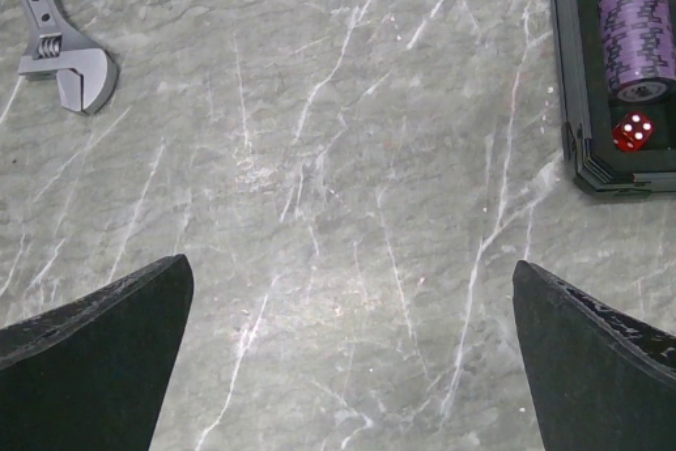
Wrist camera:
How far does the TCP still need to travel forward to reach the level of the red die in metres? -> 0.162 m
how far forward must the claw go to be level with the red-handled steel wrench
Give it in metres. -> 0.253 m
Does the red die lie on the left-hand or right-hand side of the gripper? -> Right
